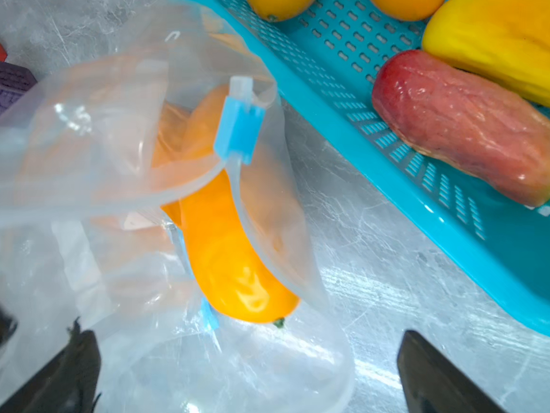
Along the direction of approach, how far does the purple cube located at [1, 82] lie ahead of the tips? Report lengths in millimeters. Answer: 310 millimeters.
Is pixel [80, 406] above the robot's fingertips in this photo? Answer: No.
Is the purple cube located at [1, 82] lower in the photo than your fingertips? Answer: No.
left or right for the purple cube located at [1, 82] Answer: Left.
